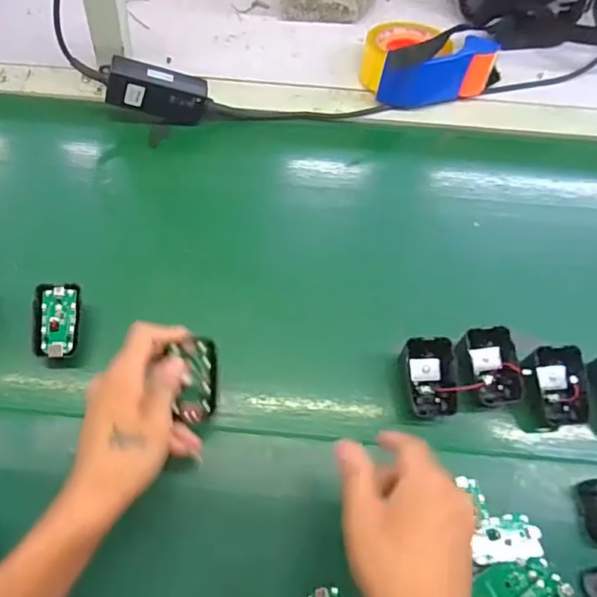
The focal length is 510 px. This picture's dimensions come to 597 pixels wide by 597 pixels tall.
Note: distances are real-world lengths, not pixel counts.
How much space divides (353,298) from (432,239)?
131 mm

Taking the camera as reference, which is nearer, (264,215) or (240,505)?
(240,505)

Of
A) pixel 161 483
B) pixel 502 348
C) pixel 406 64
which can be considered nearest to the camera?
pixel 161 483

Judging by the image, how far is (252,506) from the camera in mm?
458

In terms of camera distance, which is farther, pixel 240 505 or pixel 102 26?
pixel 102 26

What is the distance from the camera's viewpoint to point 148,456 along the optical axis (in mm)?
340

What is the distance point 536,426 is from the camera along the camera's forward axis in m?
0.51

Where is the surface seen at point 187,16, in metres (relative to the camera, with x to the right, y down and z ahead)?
(-0.162, -0.407, 0.710)

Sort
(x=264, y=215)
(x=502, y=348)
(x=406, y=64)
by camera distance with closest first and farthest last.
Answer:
(x=502, y=348)
(x=406, y=64)
(x=264, y=215)

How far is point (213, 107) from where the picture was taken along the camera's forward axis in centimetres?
60.3

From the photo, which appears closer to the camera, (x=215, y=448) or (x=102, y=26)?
(x=215, y=448)

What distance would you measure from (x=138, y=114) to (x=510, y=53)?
544mm

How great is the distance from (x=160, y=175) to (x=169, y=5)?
27.0cm

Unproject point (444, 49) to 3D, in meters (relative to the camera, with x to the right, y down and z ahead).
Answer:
(0.176, -0.311, 0.663)

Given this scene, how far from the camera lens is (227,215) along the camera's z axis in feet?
2.33

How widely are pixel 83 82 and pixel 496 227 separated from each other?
550 millimetres

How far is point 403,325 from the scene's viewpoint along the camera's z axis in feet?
2.40

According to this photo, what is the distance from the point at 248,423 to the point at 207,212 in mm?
340

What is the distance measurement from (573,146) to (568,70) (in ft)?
0.35

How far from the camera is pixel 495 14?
775 millimetres

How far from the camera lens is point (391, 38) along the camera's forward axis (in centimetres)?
67.3

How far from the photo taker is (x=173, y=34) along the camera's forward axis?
695 millimetres

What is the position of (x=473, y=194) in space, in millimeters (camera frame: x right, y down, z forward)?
(204, -126, 651)
